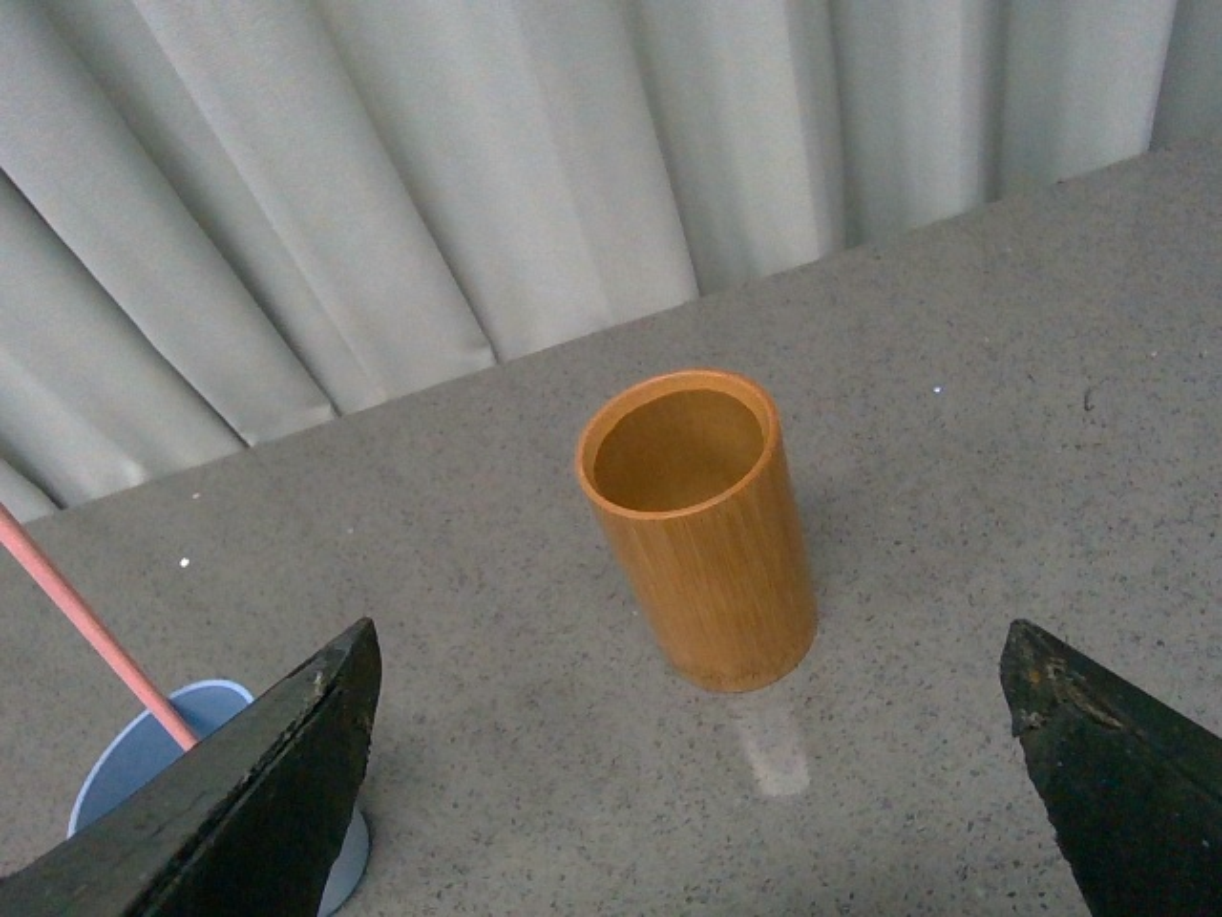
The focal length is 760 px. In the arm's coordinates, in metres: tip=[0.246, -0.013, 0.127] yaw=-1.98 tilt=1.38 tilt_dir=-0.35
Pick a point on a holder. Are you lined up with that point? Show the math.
Holder: at (699, 535)
Going straight down, the gripper lands: below the image
Gap right in the image ≈ -0.016 m
Gap up in the image ≈ 0.135 m
Image right, in the arm's axes = (cos(yaw), sin(yaw)) = (cos(-1.98), sin(-1.98)) = (-0.398, -0.917)
Image up, in the arm's axes = (-sin(yaw), cos(yaw)) = (0.917, -0.398)
Move = gap right · image right + gap up · image up = -0.016 · (-0.398, -0.917) + 0.135 · (0.917, -0.398) = (0.130, -0.039) m
Target = tip + move = (0.246, -0.013) + (0.130, -0.039) = (0.376, -0.052) m
Length of the move = √(0.130² + (-0.039)²) = 0.136 m
Lined up (within 0.02 m)? 0.136 ≥ 0.02, so no
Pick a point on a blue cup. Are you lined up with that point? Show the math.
Blue cup: at (130, 768)
Going straight down, the gripper lands: below the image
Gap right in the image ≈ -0.257 m
Gap up in the image ≈ 0.084 m
Image right, in the arm's axes = (cos(yaw), sin(yaw)) = (cos(-1.98), sin(-1.98)) = (-0.398, -0.917)
Image up, in the arm's axes = (-sin(yaw), cos(yaw)) = (0.917, -0.398)
Move = gap right · image right + gap up · image up = -0.257 · (-0.398, -0.917) + 0.084 · (0.917, -0.398) = (0.179, 0.202) m
Target = tip + move = (0.246, -0.013) + (0.179, 0.202) = (0.425, 0.189) m
Length of the move = √(0.179² + 0.202²) = 0.270 m
Lined up (within 0.02 m)? 0.270 ≥ 0.02, so no
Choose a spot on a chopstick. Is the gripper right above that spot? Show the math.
Chopstick: at (84, 619)
Going straight down, the gripper lands: below the image
Gap right in the image ≈ -0.251 m
Gap up in the image ≈ 0.118 m
Image right, in the arm's axes = (cos(yaw), sin(yaw)) = (cos(-1.98), sin(-1.98)) = (-0.398, -0.917)
Image up, in the arm's axes = (-sin(yaw), cos(yaw)) = (0.917, -0.398)
Move = gap right · image right + gap up · image up = -0.251 · (-0.398, -0.917) + 0.118 · (0.917, -0.398) = (0.208, 0.183) m
Target = tip + move = (0.246, -0.013) + (0.208, 0.183) = (0.454, 0.170) m
Length of the move = √(0.208² + 0.183²) = 0.277 m
Lined up (within 0.02 m)? 0.277 ≥ 0.02, so no
